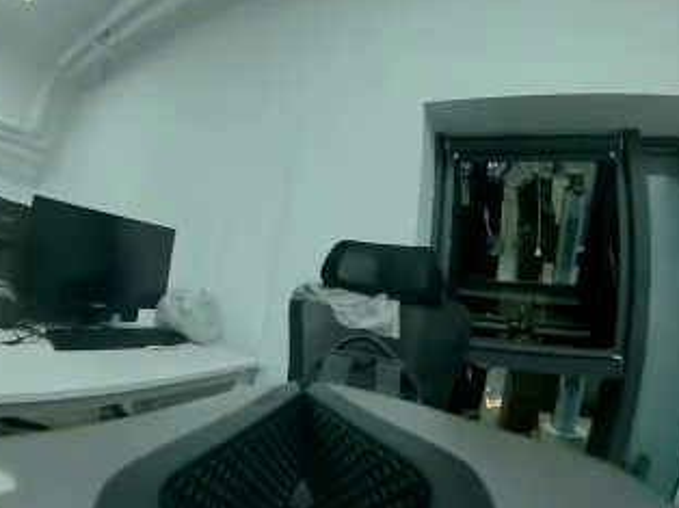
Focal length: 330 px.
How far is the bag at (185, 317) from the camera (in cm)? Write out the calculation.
True size ~ 30.3 cm
Endpoints: (156, 317), (221, 317)
Size in the image = 221 - 156 = 65 px
Distance = focal length * true size / size in the image = 330 * 30.3 / 65 = 153.8 cm
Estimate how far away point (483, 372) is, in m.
1.433
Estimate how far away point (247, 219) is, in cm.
164.1
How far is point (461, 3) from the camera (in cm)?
127.7
